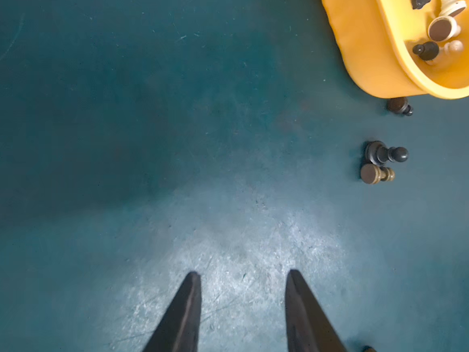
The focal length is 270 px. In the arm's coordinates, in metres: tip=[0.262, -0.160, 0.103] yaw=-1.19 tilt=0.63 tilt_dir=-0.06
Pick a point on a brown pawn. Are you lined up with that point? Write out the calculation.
Brown pawn: pixel (373, 173)
Going straight down, the gripper lands at: (200, 232)
Offset right in the image ~ 0.135 m
Offset up in the image ~ 0.036 m
Image right, in the arm's axes = (cos(yaw), sin(yaw)) = (cos(-1.19), sin(-1.19)) = (0.372, -0.928)
Image up, in the arm's axes = (-sin(yaw), cos(yaw)) = (0.928, 0.372)
Move = offset right * image right + offset up * image up = 0.135 * (0.372, -0.928) + 0.036 * (0.928, 0.372) = (0.084, -0.112) m
Target = tip + move = (0.262, -0.160) + (0.084, -0.112) = (0.346, -0.272) m
Distance to move = sqrt(0.084**2 + (-0.112)**2) = 0.140 m
Lined up (within 0.02 m)? 0.140 >= 0.02, so no
